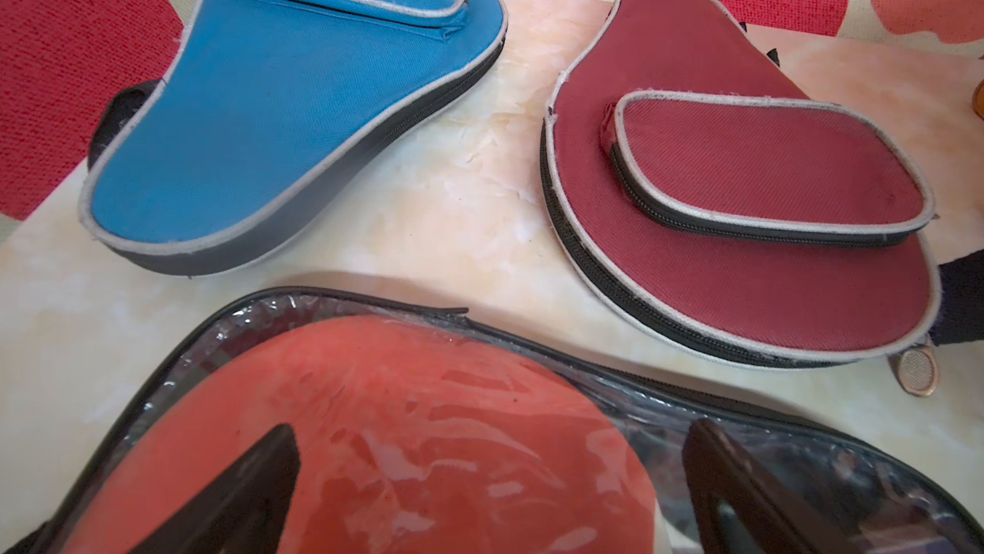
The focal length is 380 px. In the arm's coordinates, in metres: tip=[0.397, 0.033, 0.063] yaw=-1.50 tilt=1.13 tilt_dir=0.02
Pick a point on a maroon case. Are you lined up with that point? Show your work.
Maroon case: at (732, 196)
Spot straight below the gripper: (478, 457)
Gap right in the picture ≈ 0.108 m
Gap up in the picture ≈ 0.091 m
Picture right, in the arm's axes = (cos(yaw), sin(yaw)) = (cos(-1.50), sin(-1.50)) = (0.071, -0.997)
Picture up, in the arm's axes = (-sin(yaw), cos(yaw)) = (0.997, 0.071)
Move = gap right · picture right + gap up · picture up = 0.108 · (0.071, -0.997) + 0.091 · (0.997, 0.071) = (0.098, -0.101) m
New position = tip + move = (0.397, 0.033) + (0.098, -0.101) = (0.495, -0.068) m
Length of the move = √(0.098² + (-0.101)²) = 0.141 m
Lined up (within 0.02 m)? 0.141 ≥ 0.02, so no
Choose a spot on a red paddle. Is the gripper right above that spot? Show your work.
Red paddle: at (419, 451)
Spot straight below the gripper: (478, 457)
Gap right in the picture ≈ -0.018 m
Gap up in the picture ≈ 0.001 m
Picture right, in the arm's axes = (cos(yaw), sin(yaw)) = (cos(-1.50), sin(-1.50)) = (0.071, -0.997)
Picture up, in the arm's axes = (-sin(yaw), cos(yaw)) = (0.997, 0.071)
Move = gap right · picture right + gap up · picture up = -0.018 · (0.071, -0.997) + 0.001 · (0.997, 0.071) = (0.000, 0.018) m
New position = tip + move = (0.397, 0.033) + (0.000, 0.018) = (0.397, 0.051) m
Length of the move = √(0.000² + 0.018²) = 0.018 m
Lined up (within 0.02 m)? 0.018 < 0.02, so yes
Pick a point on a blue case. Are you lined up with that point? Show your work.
Blue case: at (290, 96)
Spot straight below the gripper: (478, 457)
Gap right in the picture ≈ -0.094 m
Gap up in the picture ≈ 0.144 m
Picture right, in the arm's axes = (cos(yaw), sin(yaw)) = (cos(-1.50), sin(-1.50)) = (0.071, -0.997)
Picture up, in the arm's axes = (-sin(yaw), cos(yaw)) = (0.997, 0.071)
Move = gap right · picture right + gap up · picture up = -0.094 · (0.071, -0.997) + 0.144 · (0.997, 0.071) = (0.137, 0.104) m
New position = tip + move = (0.397, 0.033) + (0.137, 0.104) = (0.534, 0.137) m
Length of the move = √(0.137² + 0.104²) = 0.172 m
Lined up (within 0.02 m)? 0.172 ≥ 0.02, so no
